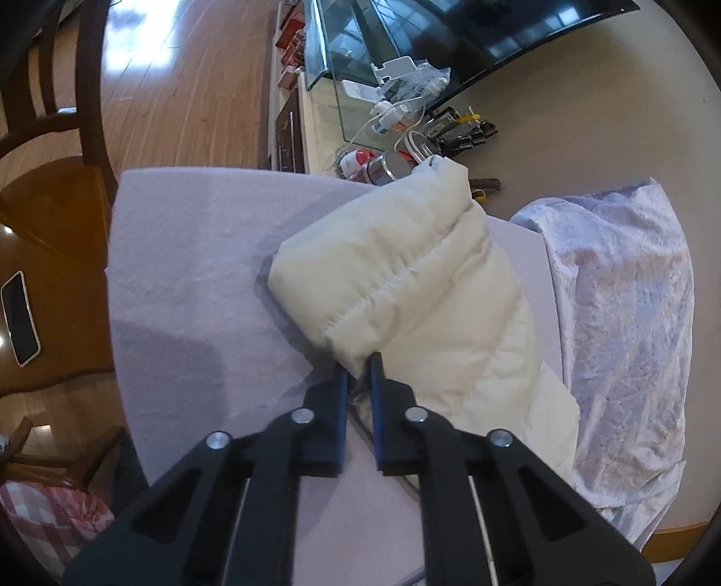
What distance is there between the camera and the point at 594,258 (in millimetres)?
293

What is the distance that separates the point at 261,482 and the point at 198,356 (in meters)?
0.064

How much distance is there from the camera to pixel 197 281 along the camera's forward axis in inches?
3.88

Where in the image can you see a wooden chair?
[59,217]

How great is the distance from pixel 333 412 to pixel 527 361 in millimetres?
171

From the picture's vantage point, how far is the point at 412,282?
0.410 ft

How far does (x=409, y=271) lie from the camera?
12.6 centimetres

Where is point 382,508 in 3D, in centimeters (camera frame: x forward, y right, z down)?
(12.7, 1.4, 12.6)

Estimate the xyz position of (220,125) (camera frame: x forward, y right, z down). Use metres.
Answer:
(0.803, -0.520, -0.634)

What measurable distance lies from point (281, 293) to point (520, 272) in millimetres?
248

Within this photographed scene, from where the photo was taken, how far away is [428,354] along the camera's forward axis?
13.6 centimetres

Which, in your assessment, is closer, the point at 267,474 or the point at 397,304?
the point at 267,474

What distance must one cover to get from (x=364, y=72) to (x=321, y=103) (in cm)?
14.7

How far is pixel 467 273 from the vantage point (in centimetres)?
15.6

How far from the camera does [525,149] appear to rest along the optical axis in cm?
51.9

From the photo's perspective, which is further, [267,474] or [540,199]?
[540,199]

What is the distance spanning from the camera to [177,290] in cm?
9.4

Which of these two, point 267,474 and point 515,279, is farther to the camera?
point 515,279
